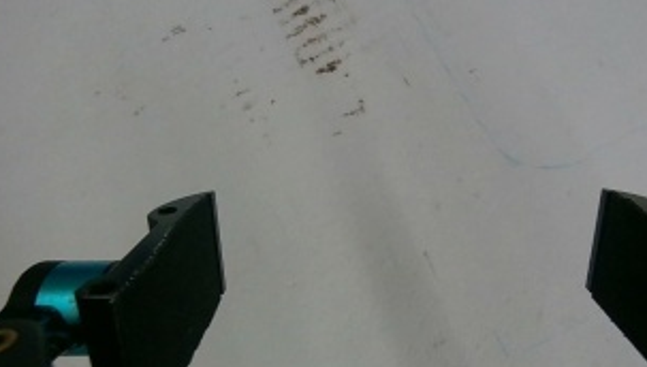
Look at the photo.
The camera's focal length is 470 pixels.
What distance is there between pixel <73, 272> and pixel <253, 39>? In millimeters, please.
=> Around 242 mm
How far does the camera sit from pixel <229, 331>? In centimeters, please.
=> Around 24.4 cm
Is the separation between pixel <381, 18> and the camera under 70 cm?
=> Yes
